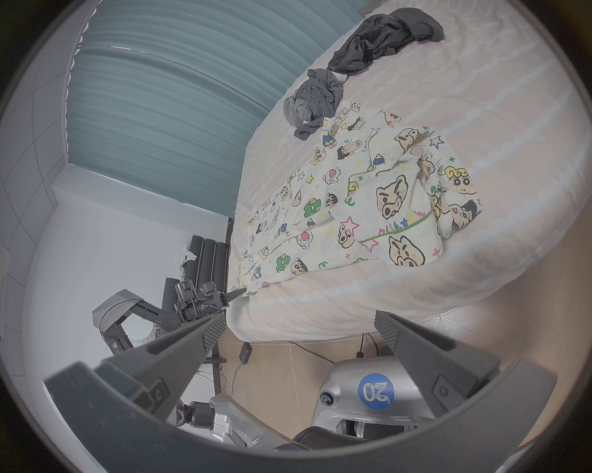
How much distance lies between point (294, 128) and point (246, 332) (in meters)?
0.767

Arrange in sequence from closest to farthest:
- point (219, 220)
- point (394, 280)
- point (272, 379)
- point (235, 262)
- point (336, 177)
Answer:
point (394, 280), point (336, 177), point (235, 262), point (272, 379), point (219, 220)

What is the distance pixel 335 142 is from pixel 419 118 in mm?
198

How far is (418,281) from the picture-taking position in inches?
6.59

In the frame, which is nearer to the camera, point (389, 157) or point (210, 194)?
point (389, 157)

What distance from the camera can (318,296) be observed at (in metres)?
0.276

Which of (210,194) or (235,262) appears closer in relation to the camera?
(235,262)

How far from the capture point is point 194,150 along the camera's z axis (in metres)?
1.475

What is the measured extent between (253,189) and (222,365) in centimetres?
213.4

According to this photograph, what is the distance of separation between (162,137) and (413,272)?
2205 mm

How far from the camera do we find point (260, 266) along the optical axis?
0.426 m

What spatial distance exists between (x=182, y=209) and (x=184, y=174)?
0.532 metres

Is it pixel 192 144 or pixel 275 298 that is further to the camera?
pixel 192 144

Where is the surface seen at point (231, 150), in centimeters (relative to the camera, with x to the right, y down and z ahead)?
(-72.8, -97.1, 159.3)

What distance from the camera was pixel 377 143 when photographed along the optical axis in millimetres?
222

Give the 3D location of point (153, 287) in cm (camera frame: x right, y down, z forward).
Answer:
(-167.0, 59.4, 143.6)

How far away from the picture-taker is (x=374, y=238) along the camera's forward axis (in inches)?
7.18

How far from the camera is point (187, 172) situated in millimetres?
1676

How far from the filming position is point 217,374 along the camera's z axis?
1.514 meters

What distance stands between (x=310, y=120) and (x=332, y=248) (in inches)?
16.77

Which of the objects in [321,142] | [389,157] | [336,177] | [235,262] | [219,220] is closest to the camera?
[389,157]

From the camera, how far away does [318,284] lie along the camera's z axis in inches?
11.06

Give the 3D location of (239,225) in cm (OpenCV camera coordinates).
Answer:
(-27.2, -5.6, 75.2)
